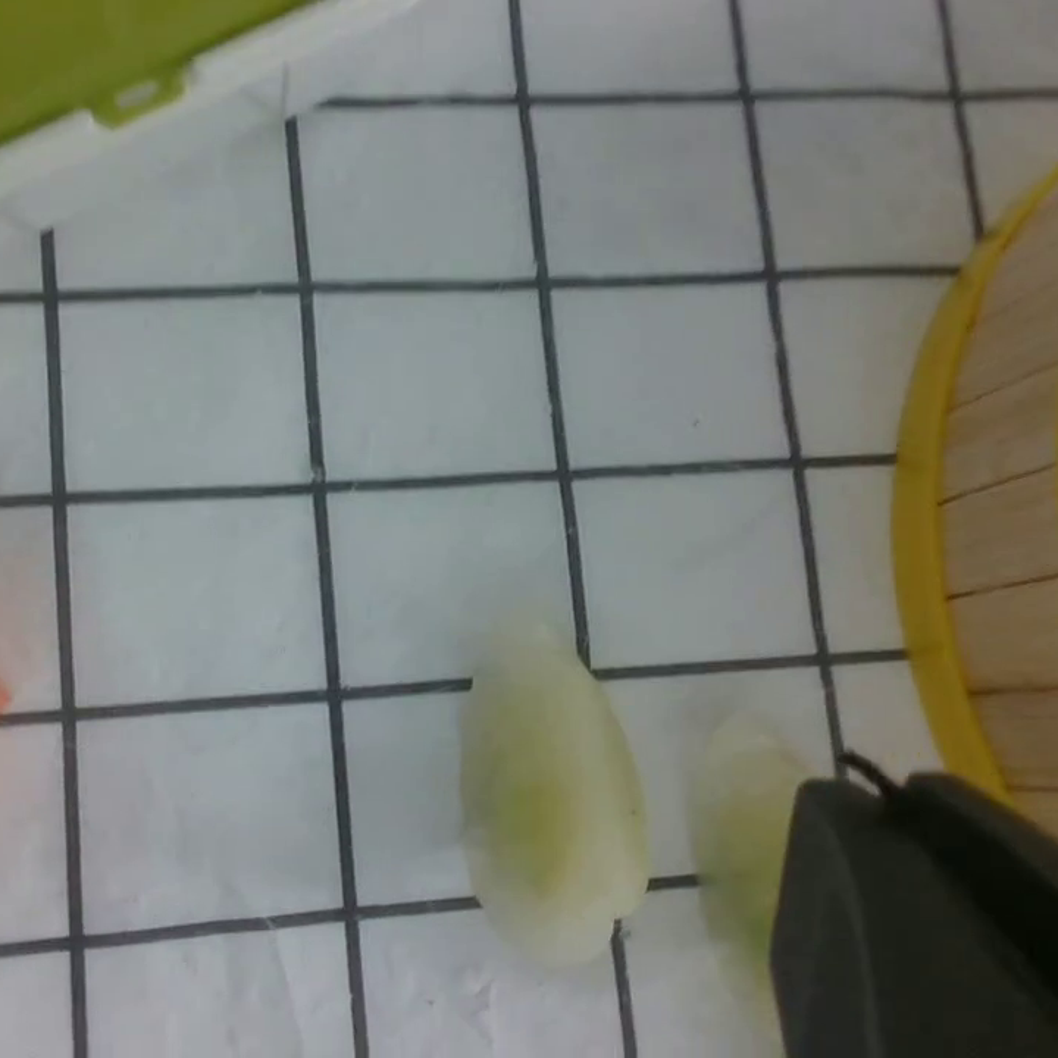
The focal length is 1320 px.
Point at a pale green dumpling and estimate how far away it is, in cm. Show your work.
Location: (548, 766)
Opposite edges: (535, 621), (567, 964)
Size in pixels = √((567 - 535)² + (964 - 621)²) = 344 px
Physical size ≈ 6.2 cm
Distance = focal length · physical size / size in pixels = 1320 · 6.2 / 344 = 23.8 cm
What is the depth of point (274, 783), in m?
0.238
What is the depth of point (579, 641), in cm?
25.0
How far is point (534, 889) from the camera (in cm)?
24.1
